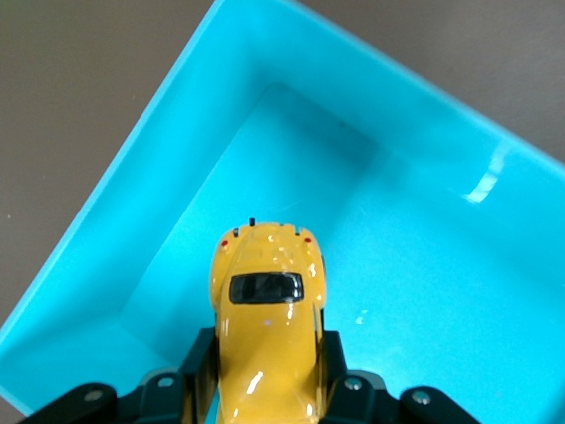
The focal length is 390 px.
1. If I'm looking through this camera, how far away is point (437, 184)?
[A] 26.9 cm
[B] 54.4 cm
[A] 26.9 cm
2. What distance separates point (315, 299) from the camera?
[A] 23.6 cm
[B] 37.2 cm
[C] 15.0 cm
[C] 15.0 cm
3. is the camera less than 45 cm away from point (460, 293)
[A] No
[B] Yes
[B] Yes
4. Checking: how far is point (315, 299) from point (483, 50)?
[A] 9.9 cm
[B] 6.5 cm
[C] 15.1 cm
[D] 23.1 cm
[D] 23.1 cm
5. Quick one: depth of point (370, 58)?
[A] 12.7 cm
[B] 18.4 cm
[B] 18.4 cm
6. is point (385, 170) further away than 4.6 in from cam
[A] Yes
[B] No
[A] Yes
